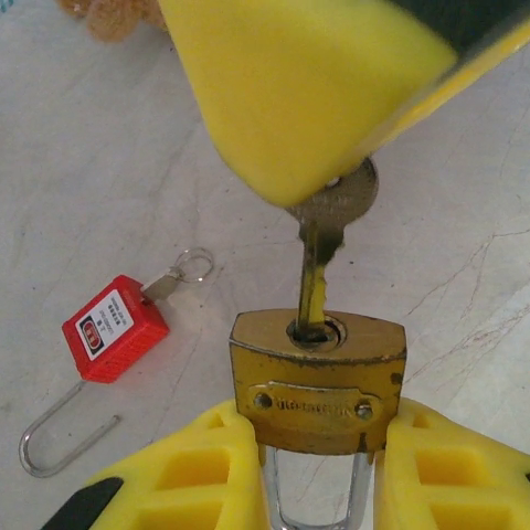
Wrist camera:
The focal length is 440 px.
> If the image centre were the origin and the x-axis pointed left, would the red padlock at pixel (113, 328)'s x value be negative or positive?
Options: positive | negative
positive
> Suppose I flip the picture like a mirror. Where does the red padlock at pixel (113, 328) land relative to the brass padlock at pixel (317, 381): left or right?
Options: left | right
right
> To make 'the red padlock at pixel (113, 328) is ___ the camera than the brass padlock at pixel (317, 381)' true, which would you put in the blank, closer to or farther from?
Options: farther from | closer to
farther from
